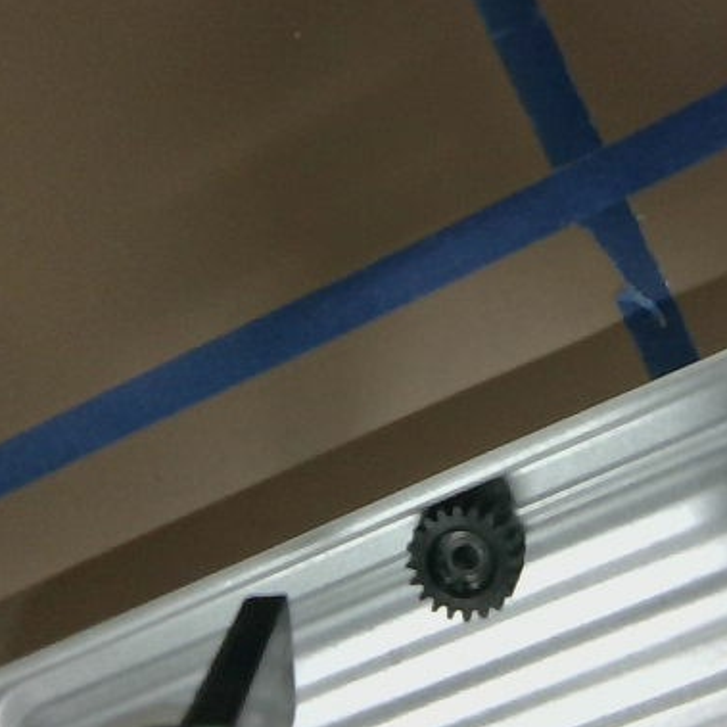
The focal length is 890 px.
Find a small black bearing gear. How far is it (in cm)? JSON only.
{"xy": [469, 541], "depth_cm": 16.5}
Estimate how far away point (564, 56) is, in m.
0.16
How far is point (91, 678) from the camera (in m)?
0.19
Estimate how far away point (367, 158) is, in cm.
16.4
